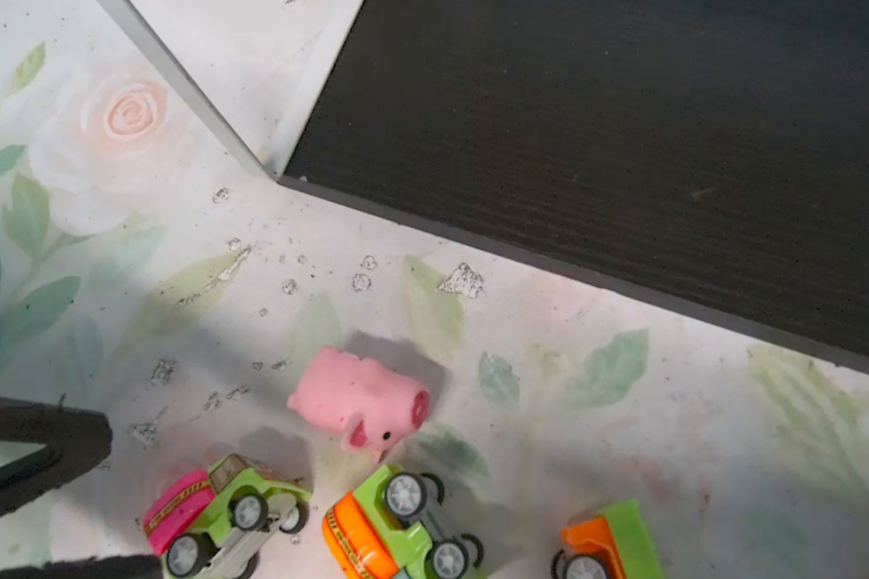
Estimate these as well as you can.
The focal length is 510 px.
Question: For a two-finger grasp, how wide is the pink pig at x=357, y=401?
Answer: 2.5cm

